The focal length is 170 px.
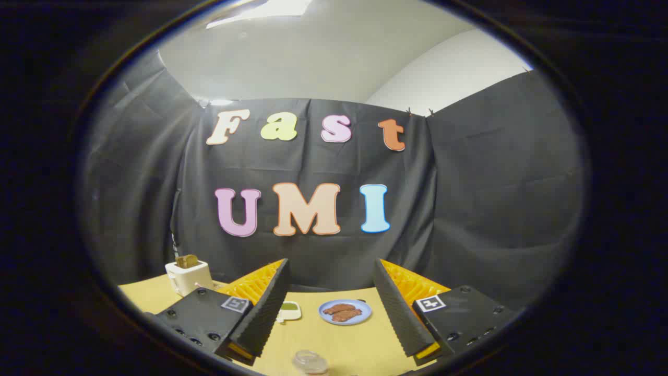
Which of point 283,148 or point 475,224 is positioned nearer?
point 475,224

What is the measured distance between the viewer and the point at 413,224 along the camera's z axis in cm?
86.0

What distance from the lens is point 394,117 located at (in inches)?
40.35

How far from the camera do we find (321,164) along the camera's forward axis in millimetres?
916

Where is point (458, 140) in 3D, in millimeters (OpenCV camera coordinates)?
(649, -334, 709)

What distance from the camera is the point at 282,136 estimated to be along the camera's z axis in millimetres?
929

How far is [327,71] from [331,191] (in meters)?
1.146

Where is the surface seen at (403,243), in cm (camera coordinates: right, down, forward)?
(34.8, 29.8, 83.9)

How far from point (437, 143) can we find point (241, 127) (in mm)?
1245

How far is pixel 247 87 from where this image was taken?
965 millimetres

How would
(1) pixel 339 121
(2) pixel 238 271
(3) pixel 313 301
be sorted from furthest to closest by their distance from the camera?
(1) pixel 339 121, (2) pixel 238 271, (3) pixel 313 301

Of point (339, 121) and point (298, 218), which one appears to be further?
point (339, 121)

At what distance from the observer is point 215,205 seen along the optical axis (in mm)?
824

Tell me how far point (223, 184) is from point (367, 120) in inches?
39.21

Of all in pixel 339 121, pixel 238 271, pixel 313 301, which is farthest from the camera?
pixel 339 121

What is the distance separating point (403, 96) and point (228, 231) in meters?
1.709

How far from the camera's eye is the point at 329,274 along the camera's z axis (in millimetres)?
802

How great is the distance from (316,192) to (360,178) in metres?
0.254

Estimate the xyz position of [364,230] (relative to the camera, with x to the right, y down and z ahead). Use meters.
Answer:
(0.133, 0.209, 0.857)

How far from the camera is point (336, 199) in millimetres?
885

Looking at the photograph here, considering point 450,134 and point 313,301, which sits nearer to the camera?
point 313,301

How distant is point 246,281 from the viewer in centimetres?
9.2

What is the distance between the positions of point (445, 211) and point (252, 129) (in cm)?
126.4
